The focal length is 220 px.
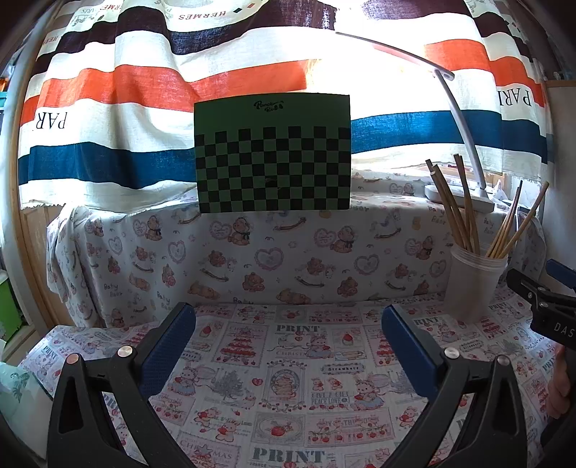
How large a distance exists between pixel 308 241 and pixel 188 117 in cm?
24.6

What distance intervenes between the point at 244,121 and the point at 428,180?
0.357m

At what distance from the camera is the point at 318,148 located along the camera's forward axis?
216mm

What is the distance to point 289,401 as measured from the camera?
159 mm

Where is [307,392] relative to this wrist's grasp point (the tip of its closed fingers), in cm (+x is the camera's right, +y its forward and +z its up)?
(1.9, 3.8, -10.5)

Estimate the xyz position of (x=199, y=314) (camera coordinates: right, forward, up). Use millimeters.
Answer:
(-123, 281, -104)

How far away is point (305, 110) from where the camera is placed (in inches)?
7.89

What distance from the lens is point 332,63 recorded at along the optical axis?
0.308 meters

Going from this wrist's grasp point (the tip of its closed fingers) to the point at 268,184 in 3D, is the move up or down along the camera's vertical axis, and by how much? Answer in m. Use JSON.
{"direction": "up", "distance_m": 0.095}

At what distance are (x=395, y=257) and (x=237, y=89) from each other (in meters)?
0.330

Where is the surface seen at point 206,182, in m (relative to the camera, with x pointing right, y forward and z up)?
(-0.090, 0.230, 0.065)

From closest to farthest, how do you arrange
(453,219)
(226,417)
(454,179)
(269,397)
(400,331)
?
1. (400,331)
2. (226,417)
3. (269,397)
4. (453,219)
5. (454,179)

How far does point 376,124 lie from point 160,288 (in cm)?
45.0

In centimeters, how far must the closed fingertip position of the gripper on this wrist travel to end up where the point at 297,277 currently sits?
16.3

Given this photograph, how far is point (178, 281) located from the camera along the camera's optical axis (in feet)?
0.939

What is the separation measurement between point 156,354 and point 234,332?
20.2 centimetres

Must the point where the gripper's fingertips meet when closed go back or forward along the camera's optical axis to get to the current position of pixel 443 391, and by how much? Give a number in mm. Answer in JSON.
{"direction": "back", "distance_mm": 89}

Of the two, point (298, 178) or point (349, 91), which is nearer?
point (298, 178)

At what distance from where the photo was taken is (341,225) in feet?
0.880

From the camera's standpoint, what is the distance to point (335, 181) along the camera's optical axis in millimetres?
229

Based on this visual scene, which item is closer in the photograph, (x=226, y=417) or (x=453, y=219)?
(x=226, y=417)

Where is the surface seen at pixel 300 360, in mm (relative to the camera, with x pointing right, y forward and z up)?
(15, 210, -127)

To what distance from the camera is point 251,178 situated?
0.750ft

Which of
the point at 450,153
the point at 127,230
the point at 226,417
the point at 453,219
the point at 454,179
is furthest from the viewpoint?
the point at 454,179

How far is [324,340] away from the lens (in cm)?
23.8

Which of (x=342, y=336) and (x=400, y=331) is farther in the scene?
(x=342, y=336)

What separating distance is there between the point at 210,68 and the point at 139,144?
151 millimetres
